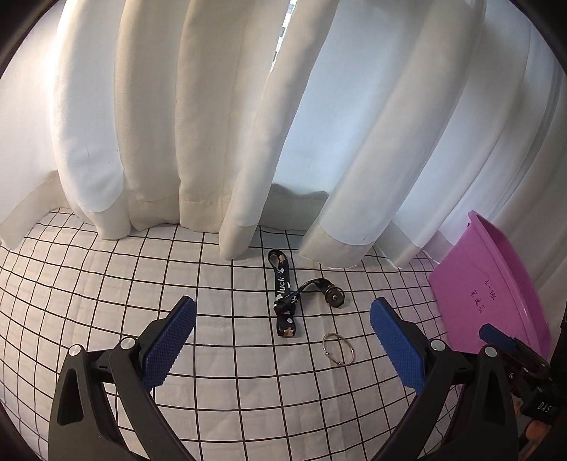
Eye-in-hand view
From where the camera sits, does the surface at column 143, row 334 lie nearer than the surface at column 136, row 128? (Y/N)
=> Y
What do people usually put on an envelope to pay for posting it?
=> A postage stamp
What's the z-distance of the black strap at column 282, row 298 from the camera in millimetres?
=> about 272 millimetres
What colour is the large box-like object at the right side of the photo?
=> Pink
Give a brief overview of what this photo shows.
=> A white surface marked with a grid of dark lines has a few small items on it, including a black strap-like piece with pale lettering and a thin ring. Pale curtains hang behind it, and a pink box-like object stands on the right. Black gripper fingers reach in from the bottom of the view.
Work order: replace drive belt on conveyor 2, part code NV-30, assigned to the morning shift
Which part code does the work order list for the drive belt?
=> The part code listed for the drive belt is NV-30.
